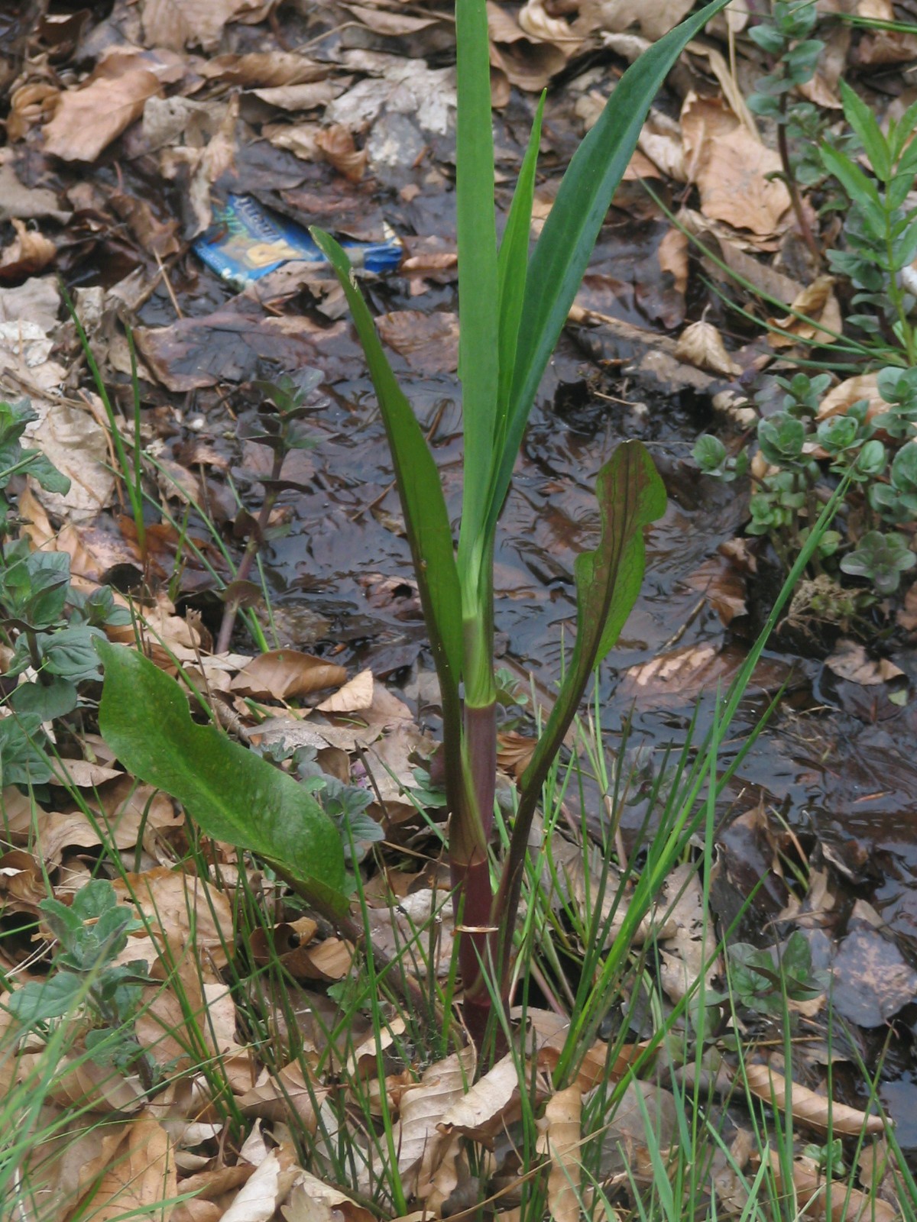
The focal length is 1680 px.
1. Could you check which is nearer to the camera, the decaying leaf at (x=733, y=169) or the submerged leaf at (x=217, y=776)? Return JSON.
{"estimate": "submerged leaf"}
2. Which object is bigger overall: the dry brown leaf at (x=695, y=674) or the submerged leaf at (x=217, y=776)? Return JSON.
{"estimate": "submerged leaf"}
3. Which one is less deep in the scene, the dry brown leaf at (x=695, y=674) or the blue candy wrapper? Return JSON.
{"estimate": "dry brown leaf"}
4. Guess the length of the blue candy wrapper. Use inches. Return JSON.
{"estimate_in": 3.9}
